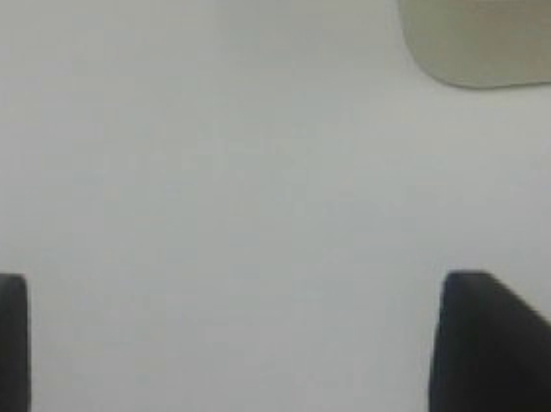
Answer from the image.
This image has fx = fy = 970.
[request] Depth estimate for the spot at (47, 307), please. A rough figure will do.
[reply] 35 cm from the camera.
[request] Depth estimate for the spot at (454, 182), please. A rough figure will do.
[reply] Estimated at 37 cm.
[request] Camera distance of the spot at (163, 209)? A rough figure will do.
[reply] It's about 37 cm away.
